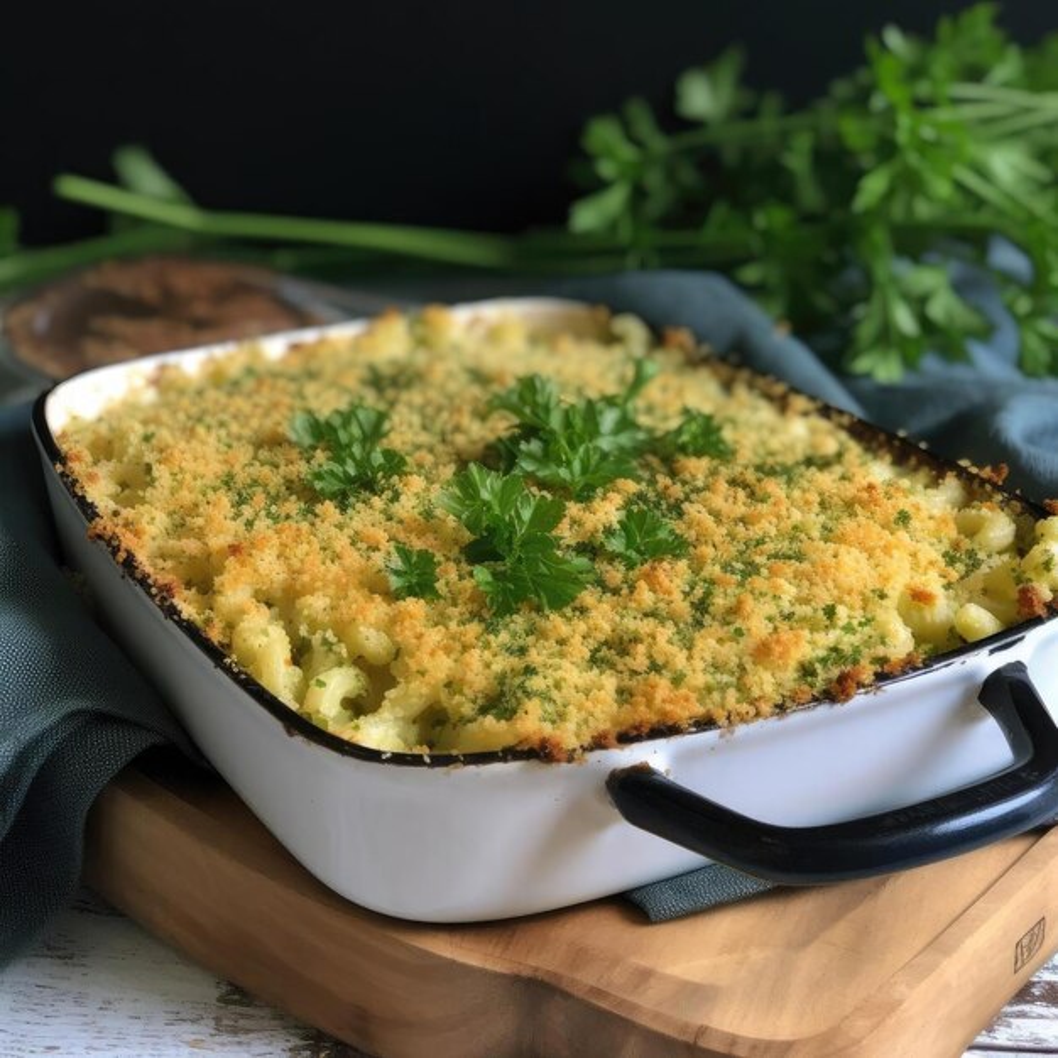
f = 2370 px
> At what distance from the camera does the green parsley leaf located at (514, 541) appear (centimetres)?
About 52.2 cm
